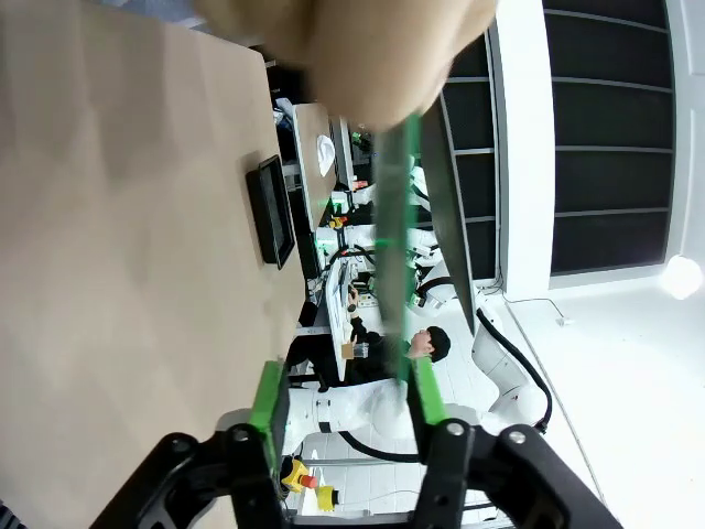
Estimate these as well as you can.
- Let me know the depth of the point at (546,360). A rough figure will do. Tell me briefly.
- The point at (546,360) sits about 3.8m away.
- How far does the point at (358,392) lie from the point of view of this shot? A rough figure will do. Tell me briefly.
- I'd say 0.9m.
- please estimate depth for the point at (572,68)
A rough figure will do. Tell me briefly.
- Estimated at 3.7m.
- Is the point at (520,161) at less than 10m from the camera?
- Yep.
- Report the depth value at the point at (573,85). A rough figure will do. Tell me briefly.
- Somewhere near 3.8m.
